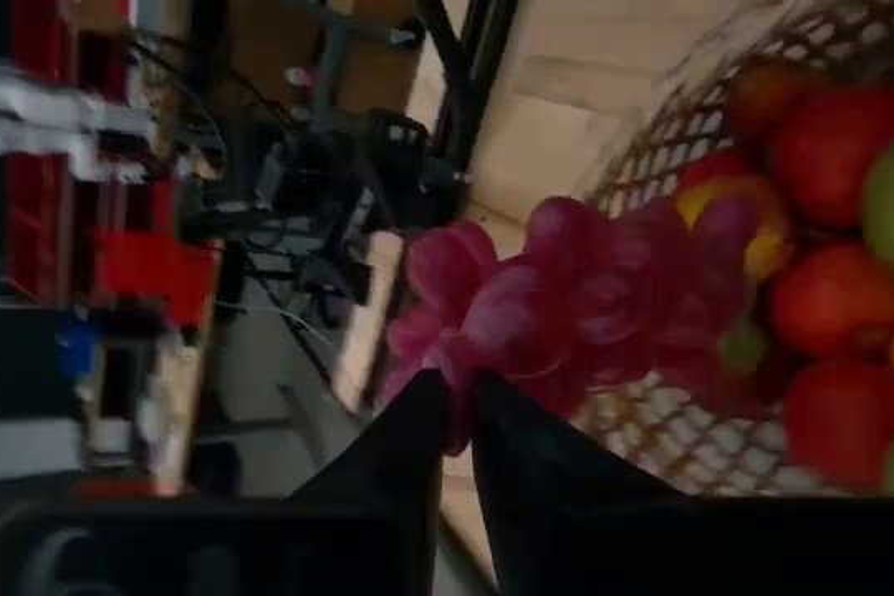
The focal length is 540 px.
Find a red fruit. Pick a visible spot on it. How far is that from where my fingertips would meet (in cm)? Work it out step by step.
Where the fingertips would meet: at (466, 397), depth ≈ 11.0 cm
Red fruit: at (855, 406), depth ≈ 29.2 cm
Forward = object depth − fingertip depth = 29.2 − 11.0 = 18.2 cm
Right of the fingertips ≈ 23.2 cm
Down from the fingertips ≈ 3.7 cm
Total distance = √(forward² + right² + down²) = √(18.2² + 23.2² + 3.7²) = 29.7 cm
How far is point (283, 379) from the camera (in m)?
3.748
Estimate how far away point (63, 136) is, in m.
2.057
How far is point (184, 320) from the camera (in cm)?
225.7
